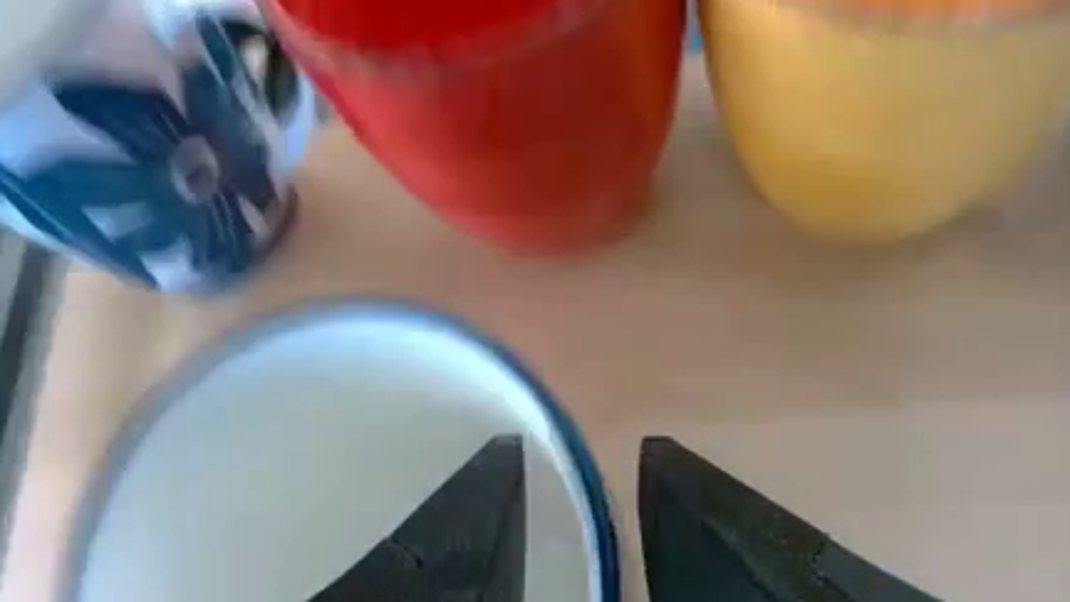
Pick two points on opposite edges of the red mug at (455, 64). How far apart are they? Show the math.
Actual size ≈ 7.9 cm
Opposite edges: (300, 64), (677, 64)
Size in the image = 677 - 300 = 377 px
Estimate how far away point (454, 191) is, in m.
0.185
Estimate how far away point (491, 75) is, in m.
0.145
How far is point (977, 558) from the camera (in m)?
0.185
